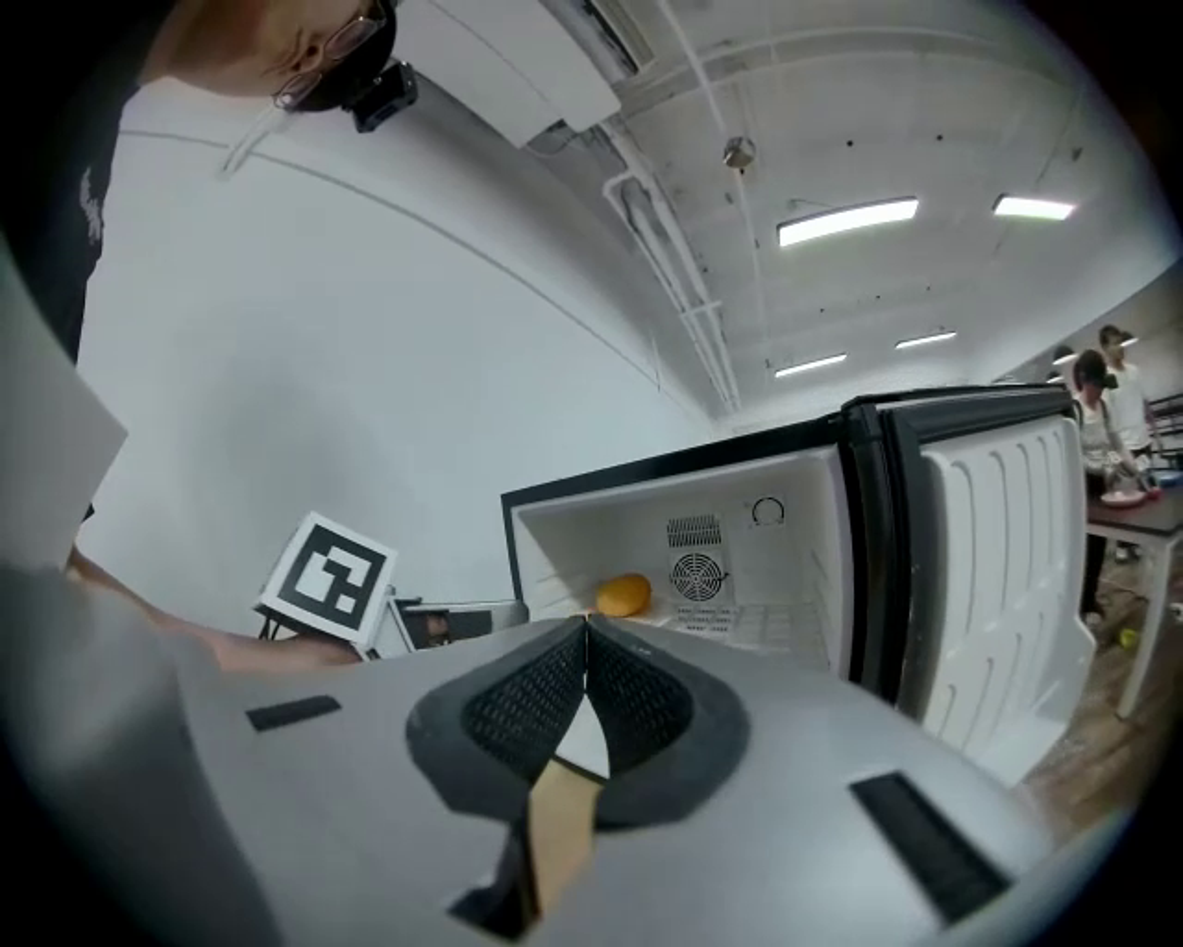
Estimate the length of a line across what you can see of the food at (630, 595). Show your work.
Real size ≈ 8.2 cm
Edges: (596, 595), (651, 595)
Apparent size = 651 − 596 = 55 px
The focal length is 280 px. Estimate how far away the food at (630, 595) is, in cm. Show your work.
Depth = focal length × real size / apparent size = 280 × 8.2 / 55 = 41.7 cm
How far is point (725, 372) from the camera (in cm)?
321.6
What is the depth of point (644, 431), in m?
1.632
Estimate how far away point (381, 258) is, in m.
0.476
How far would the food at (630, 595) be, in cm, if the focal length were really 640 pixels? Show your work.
Depth = focal length × real size / apparent size = 640 × 8.2 / 55 = 95.4 cm
